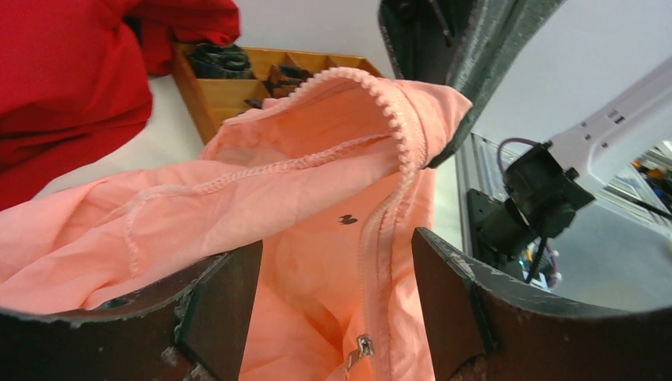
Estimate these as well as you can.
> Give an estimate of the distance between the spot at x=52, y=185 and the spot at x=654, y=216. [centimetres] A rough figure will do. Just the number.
108
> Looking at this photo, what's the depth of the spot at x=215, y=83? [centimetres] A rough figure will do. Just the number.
43
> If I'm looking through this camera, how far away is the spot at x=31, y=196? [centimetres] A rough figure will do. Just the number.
29
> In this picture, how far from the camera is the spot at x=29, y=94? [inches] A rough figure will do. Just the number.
9
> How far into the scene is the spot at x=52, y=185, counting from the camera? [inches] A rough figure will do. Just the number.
12
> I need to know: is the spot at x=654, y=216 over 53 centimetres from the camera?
Yep.
